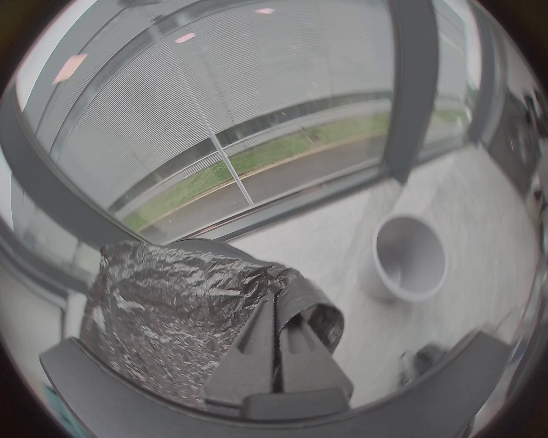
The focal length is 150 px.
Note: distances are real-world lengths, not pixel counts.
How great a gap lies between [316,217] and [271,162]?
0.32 m

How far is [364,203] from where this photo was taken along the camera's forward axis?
2.121 feet

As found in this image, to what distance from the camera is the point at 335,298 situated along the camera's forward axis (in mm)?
470

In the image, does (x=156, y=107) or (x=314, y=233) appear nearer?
(x=156, y=107)

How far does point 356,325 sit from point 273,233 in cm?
50.0

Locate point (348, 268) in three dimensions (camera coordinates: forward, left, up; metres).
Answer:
(0.516, -0.282, -0.187)

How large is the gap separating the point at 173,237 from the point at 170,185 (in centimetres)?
35.6

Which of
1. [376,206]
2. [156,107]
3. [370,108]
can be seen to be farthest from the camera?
[376,206]

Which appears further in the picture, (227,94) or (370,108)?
(370,108)

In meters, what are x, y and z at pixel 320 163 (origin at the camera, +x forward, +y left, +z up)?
(0.628, -0.208, 0.256)

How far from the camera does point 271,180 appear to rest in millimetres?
632

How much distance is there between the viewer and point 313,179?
0.69 meters

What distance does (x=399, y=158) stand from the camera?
0.57 metres

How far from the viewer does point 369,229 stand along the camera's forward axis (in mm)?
575

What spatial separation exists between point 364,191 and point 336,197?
0.535 feet

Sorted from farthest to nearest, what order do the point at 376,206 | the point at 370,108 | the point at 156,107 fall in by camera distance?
the point at 376,206 > the point at 370,108 > the point at 156,107

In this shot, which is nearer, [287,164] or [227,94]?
[227,94]

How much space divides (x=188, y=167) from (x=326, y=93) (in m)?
0.56

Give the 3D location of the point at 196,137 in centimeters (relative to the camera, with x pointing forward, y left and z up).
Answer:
(41.1, 25.3, 26.9)

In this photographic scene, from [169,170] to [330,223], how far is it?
0.69 m

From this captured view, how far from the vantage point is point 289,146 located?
53.2cm

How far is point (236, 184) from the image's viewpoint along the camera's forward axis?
0.60 metres

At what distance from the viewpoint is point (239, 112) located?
0.39 meters
